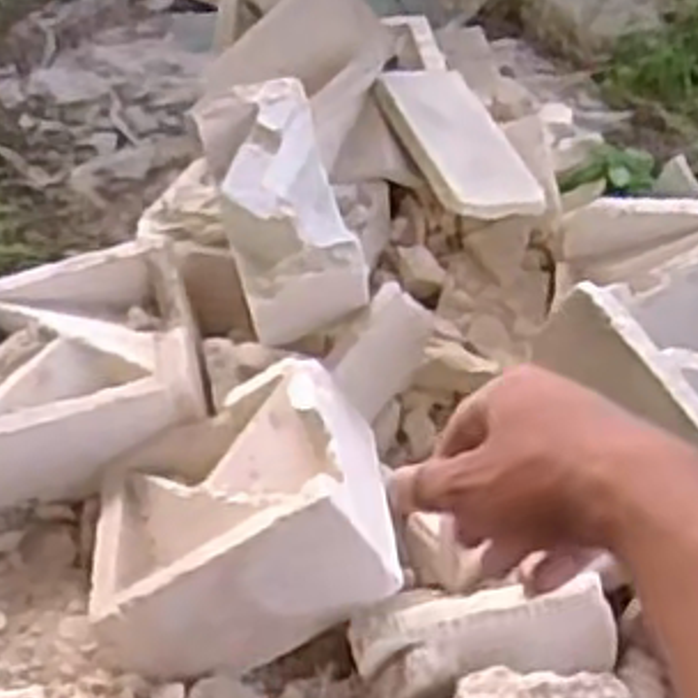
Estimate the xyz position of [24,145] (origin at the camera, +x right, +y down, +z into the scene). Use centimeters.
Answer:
(-39.5, -24.7, 162.7)

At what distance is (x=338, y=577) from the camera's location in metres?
0.916

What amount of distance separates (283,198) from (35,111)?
692 mm

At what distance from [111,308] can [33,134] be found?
0.548 m

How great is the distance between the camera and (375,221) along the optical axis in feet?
4.276

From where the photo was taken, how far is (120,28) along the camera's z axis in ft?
6.185

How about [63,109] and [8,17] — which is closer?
[63,109]

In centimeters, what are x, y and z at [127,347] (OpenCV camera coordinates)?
(-18.2, -0.1, 110.1)

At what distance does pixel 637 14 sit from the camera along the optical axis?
64.92 inches

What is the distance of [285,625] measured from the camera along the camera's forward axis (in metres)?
0.938

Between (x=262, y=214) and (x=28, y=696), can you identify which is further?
(x=262, y=214)

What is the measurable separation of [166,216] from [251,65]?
0.208m

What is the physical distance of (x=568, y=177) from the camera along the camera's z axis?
1356 millimetres

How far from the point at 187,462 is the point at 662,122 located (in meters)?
0.714

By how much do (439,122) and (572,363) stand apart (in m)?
0.372

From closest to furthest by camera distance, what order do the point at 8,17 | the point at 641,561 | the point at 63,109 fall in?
the point at 641,561 → the point at 63,109 → the point at 8,17

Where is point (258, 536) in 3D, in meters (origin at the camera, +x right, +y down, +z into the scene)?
(-0.061, 0.125, 0.901)

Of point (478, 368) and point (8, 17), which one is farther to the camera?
point (8, 17)

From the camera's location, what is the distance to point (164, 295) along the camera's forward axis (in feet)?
3.869

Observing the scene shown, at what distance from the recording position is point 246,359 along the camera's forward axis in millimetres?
1164

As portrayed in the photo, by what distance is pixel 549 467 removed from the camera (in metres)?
0.464

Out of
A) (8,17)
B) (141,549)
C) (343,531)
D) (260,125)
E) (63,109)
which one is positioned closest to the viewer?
(343,531)

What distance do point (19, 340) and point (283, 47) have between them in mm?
419
